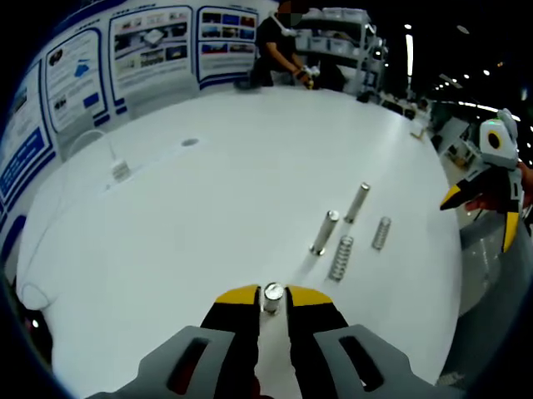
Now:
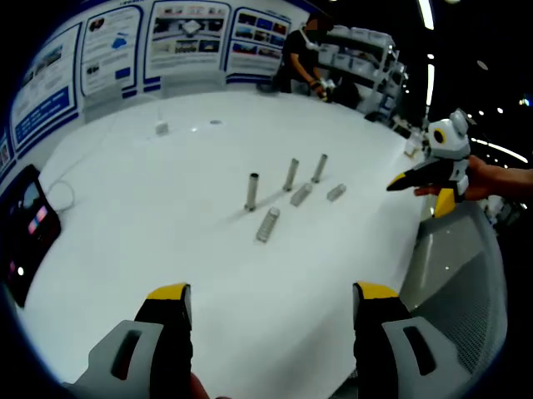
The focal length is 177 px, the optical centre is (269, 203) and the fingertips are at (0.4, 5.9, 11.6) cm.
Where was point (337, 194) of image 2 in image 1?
[383, 234]
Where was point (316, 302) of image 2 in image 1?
out of view
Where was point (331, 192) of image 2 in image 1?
[377, 236]
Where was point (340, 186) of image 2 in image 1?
[383, 221]
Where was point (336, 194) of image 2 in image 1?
[382, 235]
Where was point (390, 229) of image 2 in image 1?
[443, 249]
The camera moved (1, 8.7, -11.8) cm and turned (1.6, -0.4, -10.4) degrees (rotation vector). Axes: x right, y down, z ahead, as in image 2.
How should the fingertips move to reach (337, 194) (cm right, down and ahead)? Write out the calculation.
Match in image 1: (383, 234)
Lens distortion: too large to triangulate
Depth by eye ~ 30.0 cm
Right of the camera ~ 12.2 cm
Down from the camera ~ -1.7 cm
Offset = (right, down, depth) - fingertips = (12.2, -1.7, 30.0) - (0.4, 5.9, 11.6) = (11.8, -7.6, 18.4) cm
Between the fingers? no
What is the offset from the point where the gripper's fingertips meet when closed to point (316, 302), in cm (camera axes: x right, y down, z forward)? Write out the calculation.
Match in image 1: out of view, so can't triangulate
Depth by eye ~ 16.4 cm
Right of the camera ~ 5.0 cm
Down from the camera ~ 10.7 cm
Offset = (right, down, depth) - fingertips = (5.0, 10.7, 16.4) - (0.4, 5.9, 11.6) = (4.6, 4.8, 4.8) cm
Between the fingers? no
